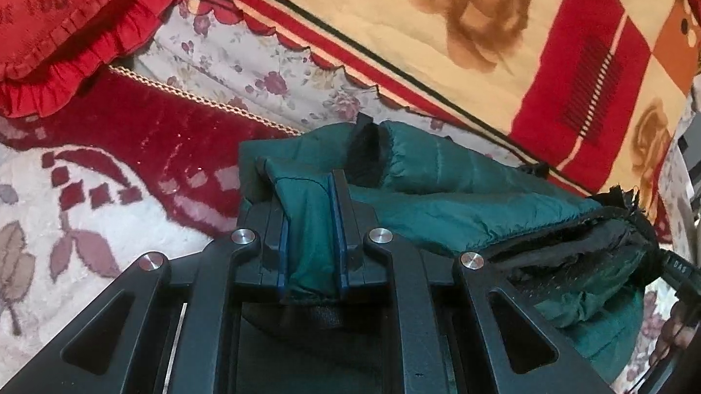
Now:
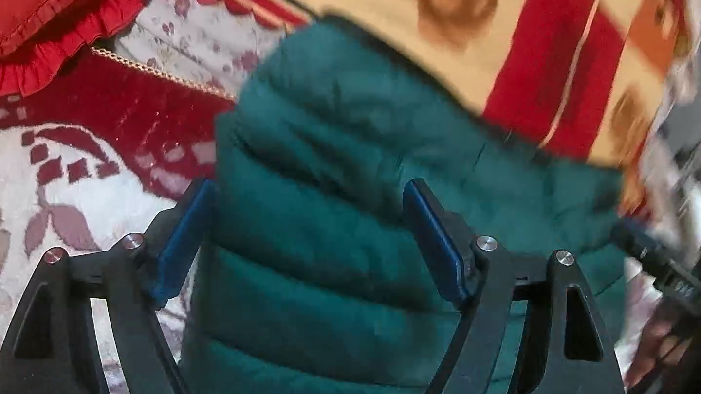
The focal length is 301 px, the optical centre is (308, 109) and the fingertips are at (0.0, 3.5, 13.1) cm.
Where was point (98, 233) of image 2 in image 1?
[122, 260]
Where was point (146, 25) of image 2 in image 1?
[164, 43]
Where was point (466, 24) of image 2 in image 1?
[495, 42]
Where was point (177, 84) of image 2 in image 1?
[199, 104]
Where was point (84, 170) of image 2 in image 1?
[107, 196]
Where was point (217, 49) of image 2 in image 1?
[240, 69]
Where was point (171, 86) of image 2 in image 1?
[192, 106]
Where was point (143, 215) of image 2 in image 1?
[168, 244]
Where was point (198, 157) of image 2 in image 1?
[221, 184]
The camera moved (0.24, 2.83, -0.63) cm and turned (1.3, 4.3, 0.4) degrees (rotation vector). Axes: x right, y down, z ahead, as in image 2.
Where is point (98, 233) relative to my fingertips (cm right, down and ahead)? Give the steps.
In image 1: (122, 260)
Lens distortion: too large to triangulate
Depth by eye ≈ 16.7 cm
Right of the camera ≈ -15.4 cm
Down from the camera ≈ 9.1 cm
Offset = (right, down, depth) - fingertips = (-15.4, 9.1, 16.7) - (0.0, 3.5, 13.1) = (-15.4, 5.6, 3.6) cm
Would closing now pinch that exact spot? no
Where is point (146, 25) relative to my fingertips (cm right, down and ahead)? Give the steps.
In image 1: (164, 43)
Lens distortion: too large to triangulate
Depth by eye ≈ 28.1 cm
Right of the camera ≈ -17.4 cm
Down from the camera ≈ -9.1 cm
Offset = (right, down, depth) - fingertips = (-17.4, -9.1, 28.1) - (0.0, 3.5, 13.1) = (-17.4, -12.6, 15.0) cm
Would closing now pinch that exact spot? no
